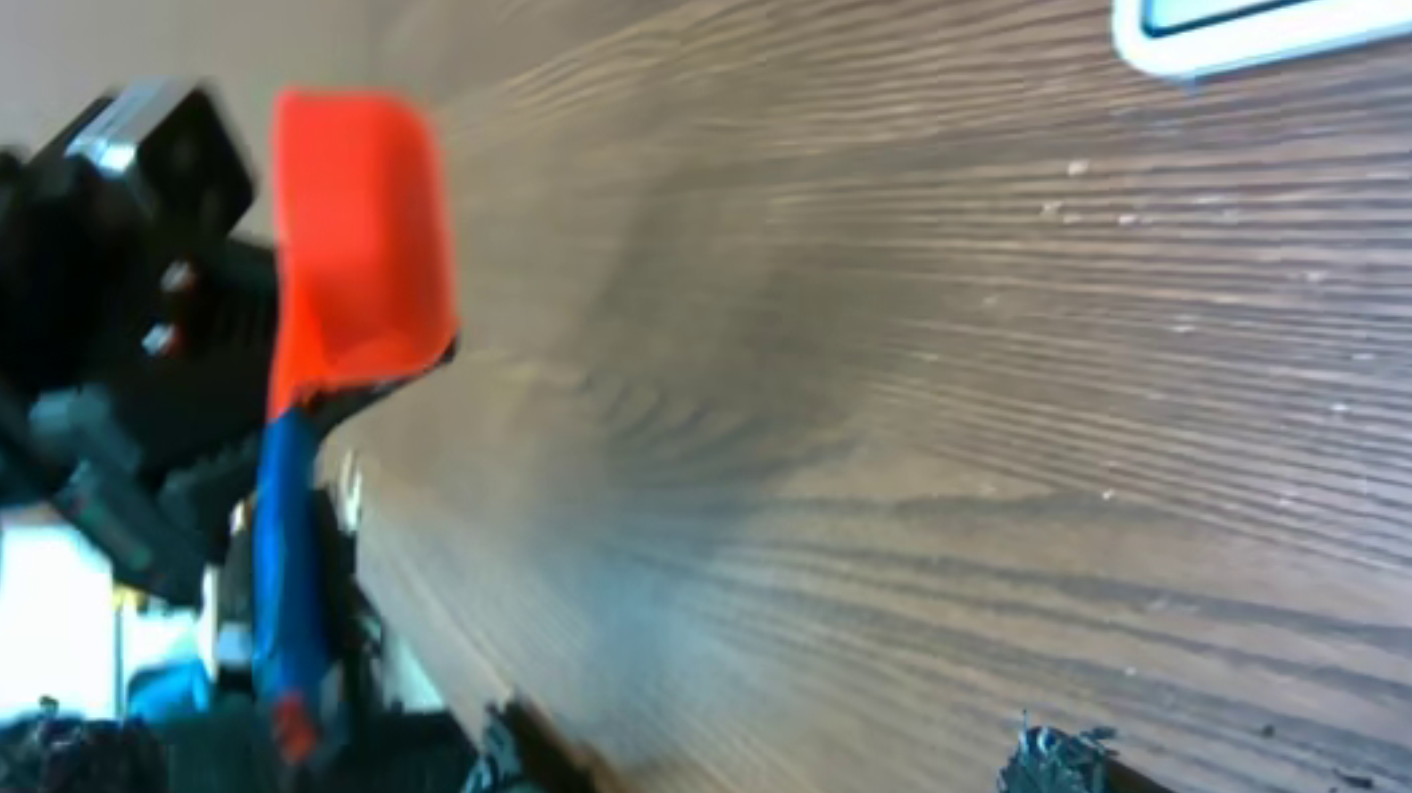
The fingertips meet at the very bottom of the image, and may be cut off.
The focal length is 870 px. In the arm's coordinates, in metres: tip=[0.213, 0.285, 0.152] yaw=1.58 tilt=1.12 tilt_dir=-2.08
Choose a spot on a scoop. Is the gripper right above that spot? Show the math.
Scoop: pixel (363, 229)
Spot straight below the gripper: (1291, 642)
Gap right in the picture ≈ -0.083 m
Gap up in the picture ≈ 0.080 m
Picture right, in the arm's axes = (cos(yaw), sin(yaw)) = (cos(1.58), sin(1.58)) = (-0.009, 1.000)
Picture up, in the arm's axes = (-sin(yaw), cos(yaw)) = (-1.000, -0.009)
Move = gap right × picture right + gap up × picture up = -0.083 × (-0.009, 1.000) + 0.080 × (-1.000, -0.009) = (-0.079, -0.084) m
New position = tip + move = (0.213, 0.285) + (-0.079, -0.084) = (0.134, 0.201) m
Length of the move = √((-0.079)² + (-0.084)²) = 0.115 m
Lined up (within 0.02 m)? 0.115 ≥ 0.02, so no
